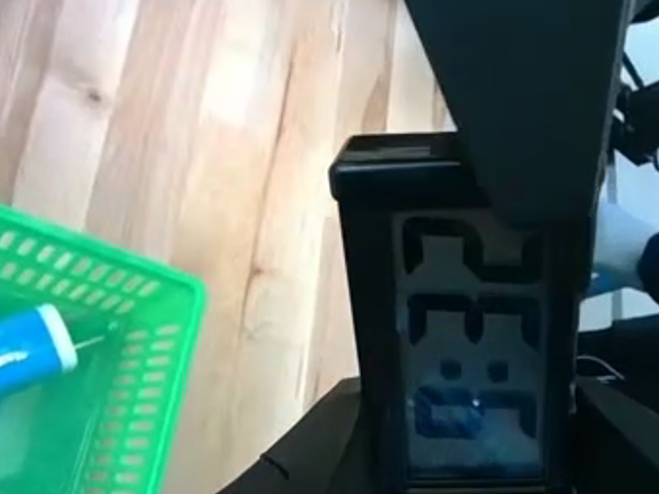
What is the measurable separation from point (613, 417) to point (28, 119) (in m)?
0.311

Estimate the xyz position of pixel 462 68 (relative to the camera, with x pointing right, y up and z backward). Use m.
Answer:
(0.015, 0.020, -0.070)

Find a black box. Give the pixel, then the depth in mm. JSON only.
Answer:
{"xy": [462, 326], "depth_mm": 86}

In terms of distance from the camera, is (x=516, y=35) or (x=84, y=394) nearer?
(x=516, y=35)

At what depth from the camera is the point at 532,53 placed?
6.7 cm

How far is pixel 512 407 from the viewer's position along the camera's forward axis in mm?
90

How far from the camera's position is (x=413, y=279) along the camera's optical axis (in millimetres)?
85

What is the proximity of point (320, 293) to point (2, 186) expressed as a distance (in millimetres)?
174

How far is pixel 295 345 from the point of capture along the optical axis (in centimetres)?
37.3

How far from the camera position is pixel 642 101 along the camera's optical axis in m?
0.673

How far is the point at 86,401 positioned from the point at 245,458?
0.282ft

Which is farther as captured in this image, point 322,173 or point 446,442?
point 322,173

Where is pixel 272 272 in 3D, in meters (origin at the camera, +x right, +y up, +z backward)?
(-0.032, -0.015, -0.377)

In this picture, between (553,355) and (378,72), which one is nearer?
(553,355)

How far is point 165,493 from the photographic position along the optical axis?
309mm

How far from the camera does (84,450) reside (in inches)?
11.55

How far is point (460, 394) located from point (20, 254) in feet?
0.754

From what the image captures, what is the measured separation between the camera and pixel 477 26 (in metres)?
0.068
